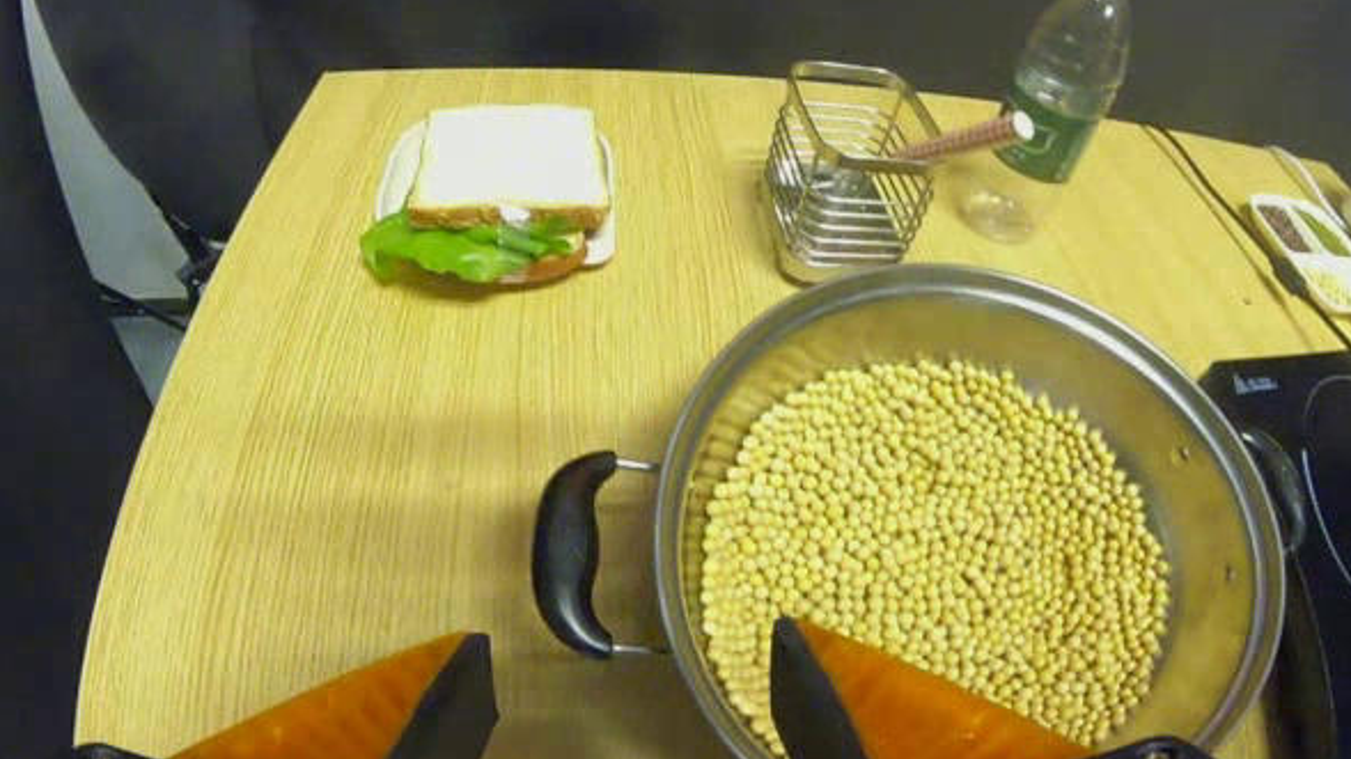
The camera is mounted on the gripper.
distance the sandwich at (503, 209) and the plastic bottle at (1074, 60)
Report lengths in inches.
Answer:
12.8 inches.
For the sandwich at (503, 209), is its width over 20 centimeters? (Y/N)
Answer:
N.
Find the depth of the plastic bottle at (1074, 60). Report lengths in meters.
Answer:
0.330 meters.
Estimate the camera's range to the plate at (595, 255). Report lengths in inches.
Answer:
15.1 inches.
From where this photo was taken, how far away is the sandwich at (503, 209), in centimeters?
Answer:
35.1 centimeters.
